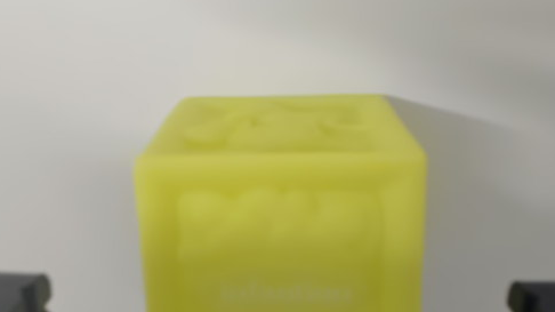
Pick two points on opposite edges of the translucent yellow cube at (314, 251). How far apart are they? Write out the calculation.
Physical size ≈ 5.3 cm
Edges: (142, 255), (421, 249)
Size in pixels = √((421 - 142)² + (255 - 249)²) = 279 px
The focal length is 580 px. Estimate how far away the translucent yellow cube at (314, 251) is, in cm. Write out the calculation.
Depth = focal length × physical size / size in pixels = 580 × 5.3 / 279 = 11.0 cm
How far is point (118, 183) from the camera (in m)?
0.161
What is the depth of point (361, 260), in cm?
11.1
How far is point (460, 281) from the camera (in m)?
0.169
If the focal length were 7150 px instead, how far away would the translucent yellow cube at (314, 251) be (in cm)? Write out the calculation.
Depth = focal length × physical size / size in pixels = 7150 × 5.3 / 279 = 135.8 cm
